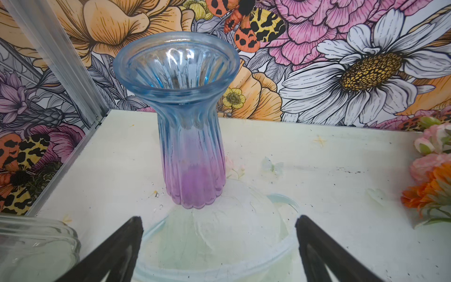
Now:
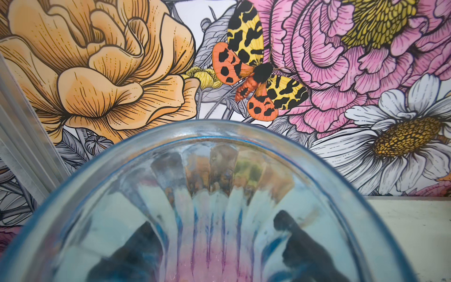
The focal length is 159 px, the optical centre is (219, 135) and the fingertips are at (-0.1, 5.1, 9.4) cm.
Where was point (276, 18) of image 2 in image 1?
out of view
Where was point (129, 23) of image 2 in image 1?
out of view
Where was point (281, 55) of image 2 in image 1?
out of view
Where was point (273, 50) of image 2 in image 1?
out of view
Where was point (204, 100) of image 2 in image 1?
[198, 31]
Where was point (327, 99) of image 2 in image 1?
[302, 32]
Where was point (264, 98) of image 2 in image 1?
[248, 30]
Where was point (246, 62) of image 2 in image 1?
out of view
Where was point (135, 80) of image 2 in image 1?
[143, 11]
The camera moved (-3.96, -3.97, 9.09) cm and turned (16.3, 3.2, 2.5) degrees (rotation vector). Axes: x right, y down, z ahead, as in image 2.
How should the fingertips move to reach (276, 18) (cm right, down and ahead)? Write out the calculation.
In image 1: out of view, so can't triangulate
Estimated depth ≈ 19.4 cm
Right of the camera ≈ 7.0 cm
Down from the camera ≈ -13.4 cm
From the fingertips = (right, down, depth) - fingertips = (7.0, -13.4, 19.4) - (-0.1, 5.1, 9.4) = (7.1, -18.5, 10.0) cm
Between the fingers? no
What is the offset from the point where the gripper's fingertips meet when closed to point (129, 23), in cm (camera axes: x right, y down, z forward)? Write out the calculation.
In image 1: out of view, so can't triangulate
Estimated depth ≈ 19.3 cm
Right of the camera ≈ -11.0 cm
Down from the camera ≈ -12.8 cm
From the fingertips = (right, down, depth) - fingertips = (-11.0, -12.8, 19.3) - (-0.1, 5.1, 9.4) = (-10.9, -17.9, 9.9) cm
Between the fingers? no
